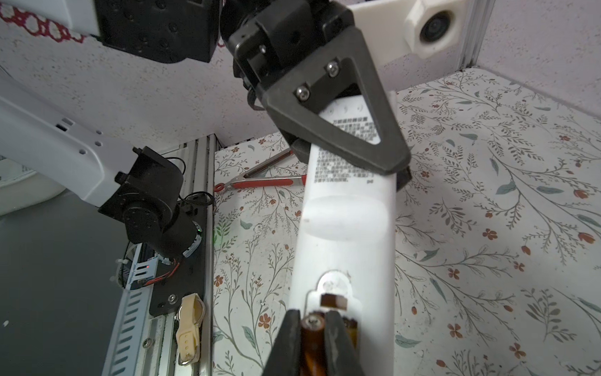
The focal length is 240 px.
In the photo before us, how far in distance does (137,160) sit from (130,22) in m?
0.175

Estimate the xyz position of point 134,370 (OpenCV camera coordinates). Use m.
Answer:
(-0.193, 0.200, 0.292)

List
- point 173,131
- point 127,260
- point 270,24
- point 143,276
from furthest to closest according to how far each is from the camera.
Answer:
point 173,131
point 127,260
point 143,276
point 270,24

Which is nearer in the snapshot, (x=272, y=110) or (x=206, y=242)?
(x=272, y=110)

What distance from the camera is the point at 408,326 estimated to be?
259 mm

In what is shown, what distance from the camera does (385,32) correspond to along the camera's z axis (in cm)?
15.5

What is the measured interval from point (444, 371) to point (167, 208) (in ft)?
1.136

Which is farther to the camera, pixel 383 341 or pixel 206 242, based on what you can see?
pixel 206 242

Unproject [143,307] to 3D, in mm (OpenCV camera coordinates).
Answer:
(-215, 155, 343)

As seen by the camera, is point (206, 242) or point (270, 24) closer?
point (270, 24)

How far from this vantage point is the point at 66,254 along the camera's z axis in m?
0.448

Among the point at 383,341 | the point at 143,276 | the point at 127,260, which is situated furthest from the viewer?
the point at 127,260

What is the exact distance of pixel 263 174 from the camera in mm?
477

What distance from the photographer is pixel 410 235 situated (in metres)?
0.330

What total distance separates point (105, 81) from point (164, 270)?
40.2cm

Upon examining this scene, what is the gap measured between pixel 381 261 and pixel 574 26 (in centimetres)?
66.8

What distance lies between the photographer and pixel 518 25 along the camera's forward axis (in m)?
0.519

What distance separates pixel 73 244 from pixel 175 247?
25.9cm

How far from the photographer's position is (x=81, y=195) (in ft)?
0.897

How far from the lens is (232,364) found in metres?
0.274

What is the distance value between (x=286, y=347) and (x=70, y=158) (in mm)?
296

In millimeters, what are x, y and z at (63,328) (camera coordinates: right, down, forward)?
(-327, 182, 351)

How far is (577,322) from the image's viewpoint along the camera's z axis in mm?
228
